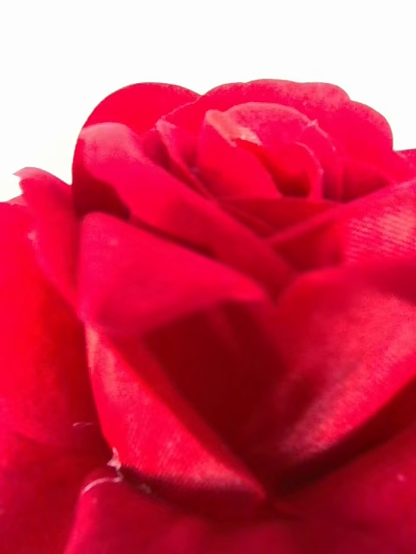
What's the as-the-crow-flies distance from the surface at column 26, row 138 to the surface at column 201, row 3 (cm)? Digits only. Answer: 12.4
Can you tell how far the surface at column 243, row 55 is from the camera (cm)? Digits only. Answer: 18.6
Next, the distance between the surface at column 329, row 41 and the surface at column 400, row 97. [cm] Digits only. Answer: 5.0
Tell me how far into the scene the surface at column 26, row 138 sits, measured from the camera. [cm] Digits only. Answer: 19.9
How far away does the surface at column 280, row 8 sit from the point where this was shot (cm)? Digits only. Answer: 18.1
The surface at column 329, row 41 is how far from the camera (cm)? Digits only. Answer: 18.3
Give the depth of the surface at column 314, row 42 relative to the camera. [cm] Digits only. Answer: 18.3
